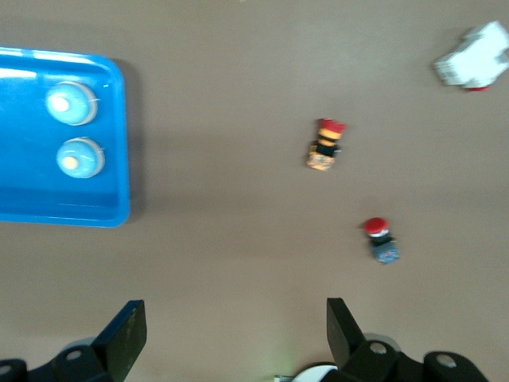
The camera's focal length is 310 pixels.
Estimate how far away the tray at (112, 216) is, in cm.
47.6
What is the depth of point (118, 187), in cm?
51.2
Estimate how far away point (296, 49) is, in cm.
45.6
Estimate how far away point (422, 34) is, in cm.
45.3
